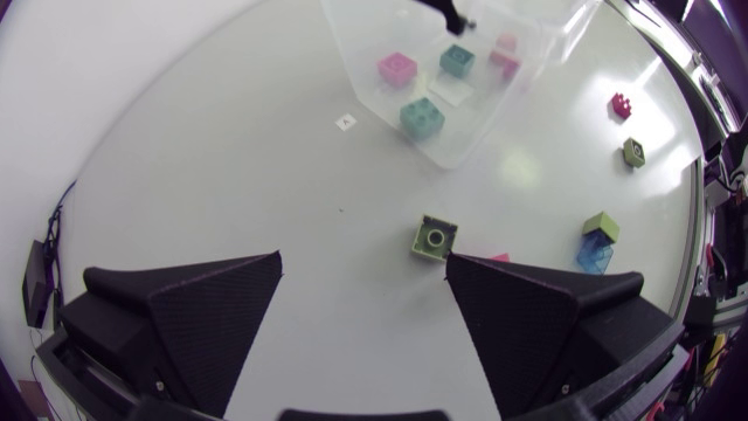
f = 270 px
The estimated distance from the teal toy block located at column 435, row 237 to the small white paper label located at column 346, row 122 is 15 cm.
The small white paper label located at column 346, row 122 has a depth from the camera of 27 cm.
